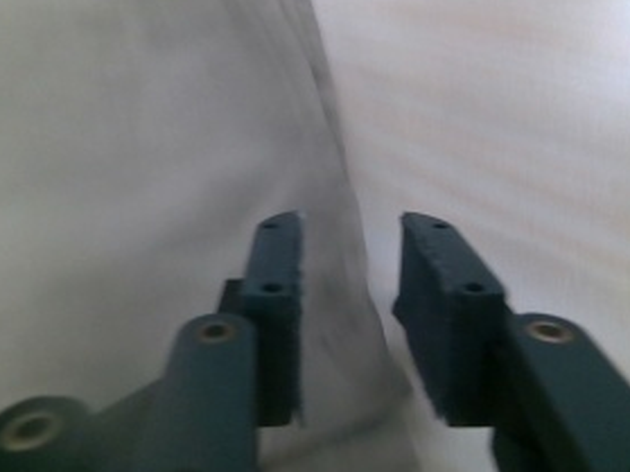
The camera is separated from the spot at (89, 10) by 0.175 metres.
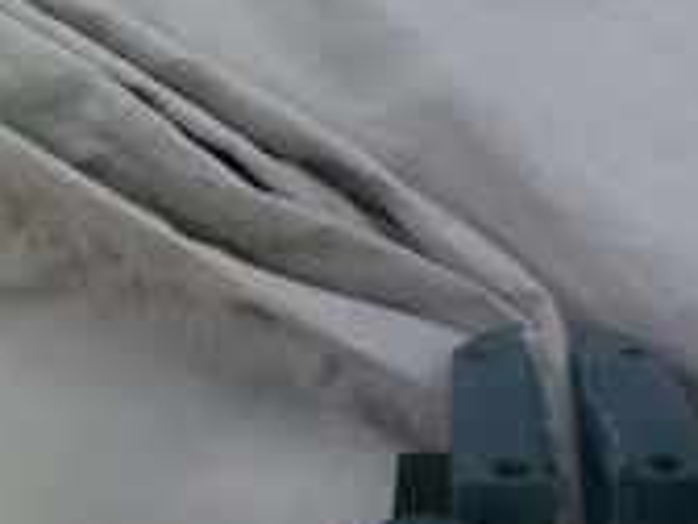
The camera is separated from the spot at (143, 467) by 0.121 metres.
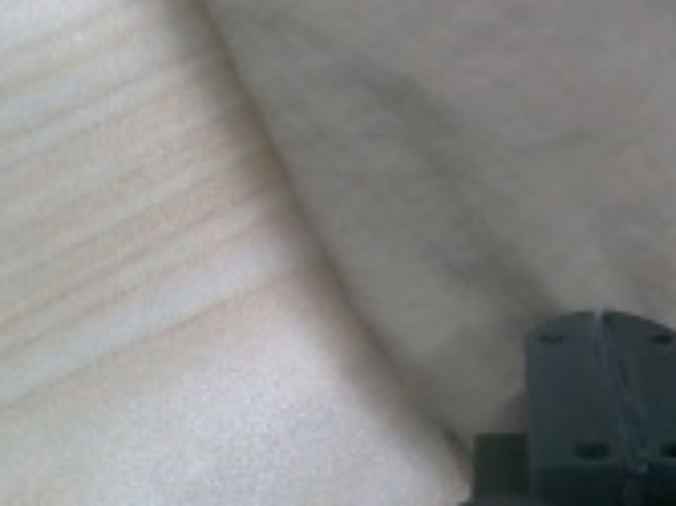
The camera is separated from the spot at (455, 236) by 0.108 metres.
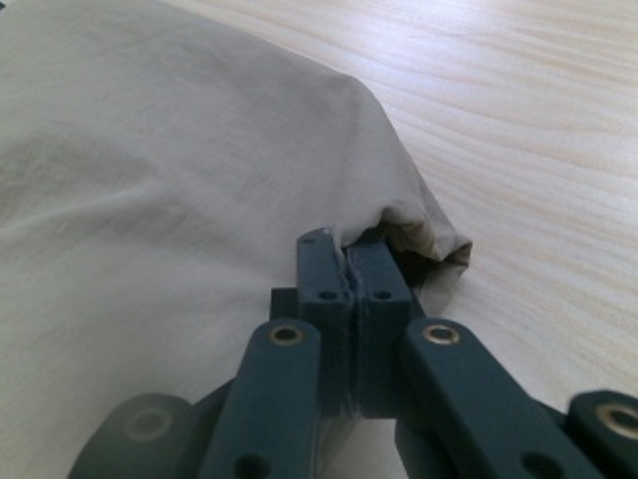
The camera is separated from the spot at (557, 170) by 0.174 metres.
